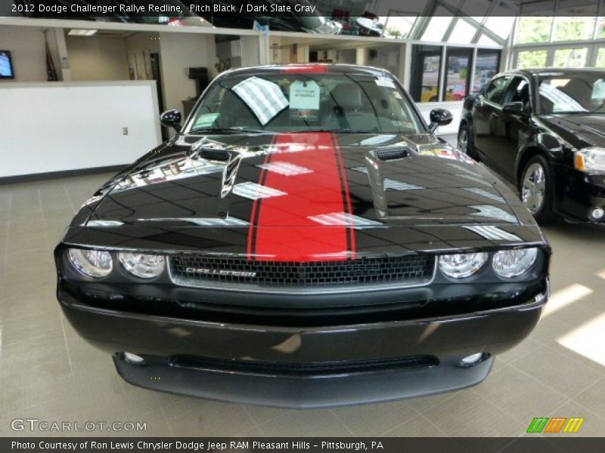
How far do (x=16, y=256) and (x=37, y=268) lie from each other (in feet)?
1.23

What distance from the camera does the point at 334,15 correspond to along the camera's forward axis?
8.25 m

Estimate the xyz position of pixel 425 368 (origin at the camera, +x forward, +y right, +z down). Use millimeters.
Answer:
(1331, 376, 436)

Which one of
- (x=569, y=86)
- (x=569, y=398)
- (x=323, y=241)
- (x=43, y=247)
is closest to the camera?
(x=323, y=241)

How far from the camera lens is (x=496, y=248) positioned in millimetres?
1225

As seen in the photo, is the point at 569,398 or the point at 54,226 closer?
the point at 569,398

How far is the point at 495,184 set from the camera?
1595 mm

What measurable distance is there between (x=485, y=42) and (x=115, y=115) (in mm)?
8849

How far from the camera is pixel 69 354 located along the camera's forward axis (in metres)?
2.00

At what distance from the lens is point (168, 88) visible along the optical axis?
29.3ft

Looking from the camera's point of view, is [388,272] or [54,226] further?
[54,226]

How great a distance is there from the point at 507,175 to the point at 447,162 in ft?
9.14

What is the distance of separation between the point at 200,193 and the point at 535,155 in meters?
3.15

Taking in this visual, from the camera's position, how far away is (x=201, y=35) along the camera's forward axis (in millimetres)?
9000

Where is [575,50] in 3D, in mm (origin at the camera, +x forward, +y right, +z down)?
(9742, 6118, -3935)

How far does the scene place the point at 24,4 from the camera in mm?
5230

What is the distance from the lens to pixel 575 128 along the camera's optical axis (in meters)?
3.31

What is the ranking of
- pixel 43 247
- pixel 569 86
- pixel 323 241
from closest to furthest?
pixel 323 241, pixel 43 247, pixel 569 86

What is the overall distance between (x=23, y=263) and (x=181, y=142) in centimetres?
175

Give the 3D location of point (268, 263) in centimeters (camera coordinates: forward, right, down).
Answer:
(119, -9, 10)

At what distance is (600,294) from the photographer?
2537 mm

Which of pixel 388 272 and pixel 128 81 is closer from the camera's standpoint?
pixel 388 272

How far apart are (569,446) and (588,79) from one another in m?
3.64
